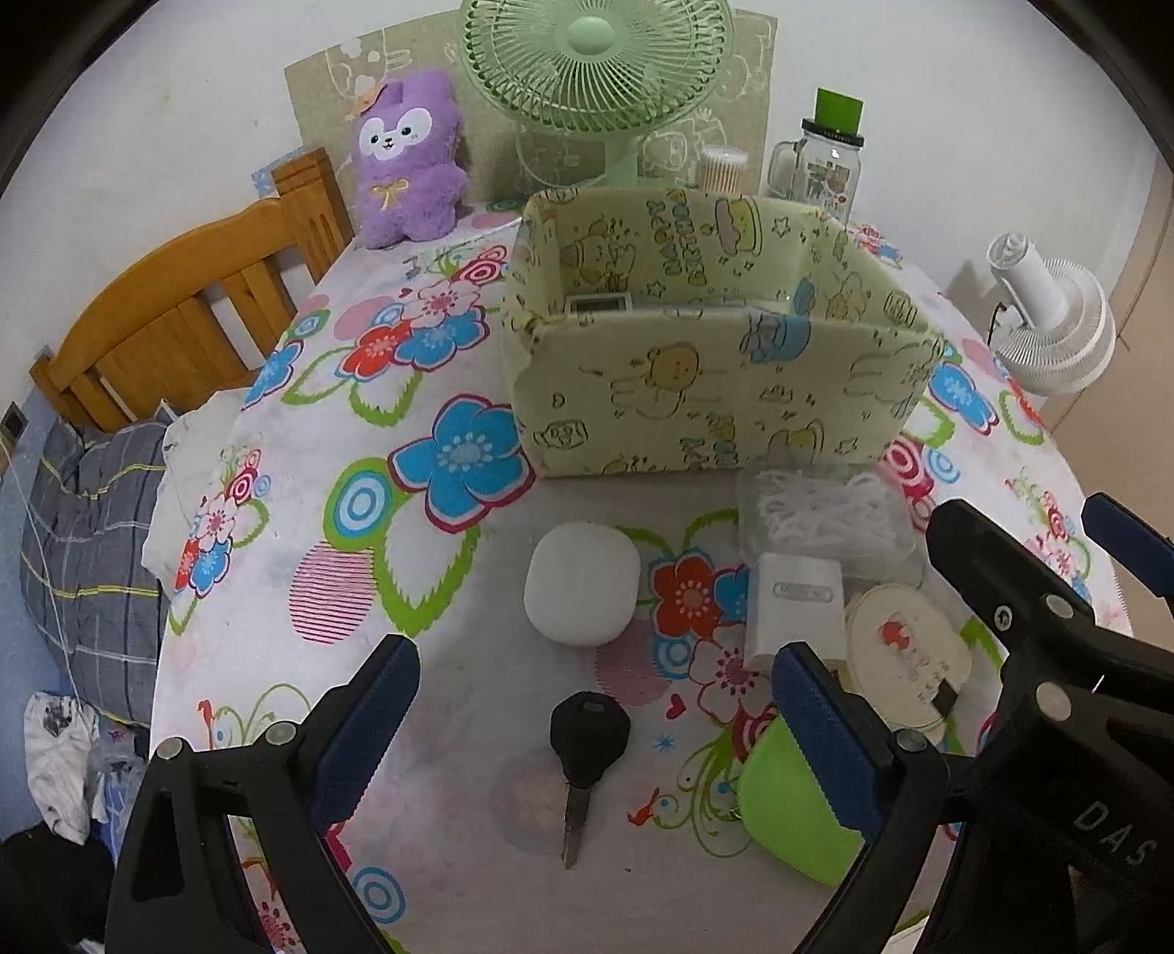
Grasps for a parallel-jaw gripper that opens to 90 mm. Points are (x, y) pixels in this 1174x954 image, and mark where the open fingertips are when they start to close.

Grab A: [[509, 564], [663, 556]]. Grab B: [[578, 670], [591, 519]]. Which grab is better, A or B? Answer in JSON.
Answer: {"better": "A", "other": "blocked"}

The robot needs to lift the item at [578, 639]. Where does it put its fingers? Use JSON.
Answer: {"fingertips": [[504, 601], [666, 577]]}

